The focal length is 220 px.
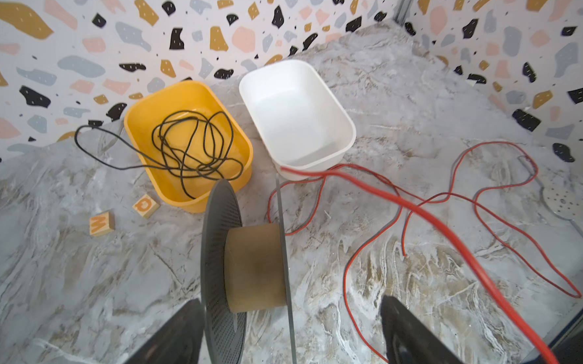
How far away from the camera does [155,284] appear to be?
1.124ft

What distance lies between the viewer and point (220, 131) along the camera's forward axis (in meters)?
0.47

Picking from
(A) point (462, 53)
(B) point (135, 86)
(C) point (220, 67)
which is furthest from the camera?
(A) point (462, 53)

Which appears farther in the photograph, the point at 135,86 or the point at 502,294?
the point at 135,86

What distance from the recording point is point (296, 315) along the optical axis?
326mm

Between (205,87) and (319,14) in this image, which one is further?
(319,14)

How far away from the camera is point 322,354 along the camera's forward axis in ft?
1.00

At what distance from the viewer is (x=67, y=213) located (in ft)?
1.29

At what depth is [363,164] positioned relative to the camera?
17.39 inches

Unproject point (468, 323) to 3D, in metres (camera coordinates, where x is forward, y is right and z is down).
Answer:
(0.323, 0.265, 0.197)

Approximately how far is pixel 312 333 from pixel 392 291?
0.14m

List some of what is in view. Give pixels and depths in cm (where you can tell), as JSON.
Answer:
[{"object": "white tub", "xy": [351, 133], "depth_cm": 40.0}, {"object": "red cable", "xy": [436, 218]}, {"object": "tangled black wire", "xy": [187, 143]}, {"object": "spool", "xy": [255, 266]}, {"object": "yellow tub", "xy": [131, 116], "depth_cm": 41.2}]

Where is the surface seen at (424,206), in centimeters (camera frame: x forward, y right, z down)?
(40.3, 24.5, 4.2)

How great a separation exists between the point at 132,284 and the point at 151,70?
1.285ft

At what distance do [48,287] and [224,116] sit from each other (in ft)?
1.24

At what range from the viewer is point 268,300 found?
18.5 centimetres

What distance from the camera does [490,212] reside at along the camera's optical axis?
1.310ft

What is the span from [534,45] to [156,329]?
0.88m
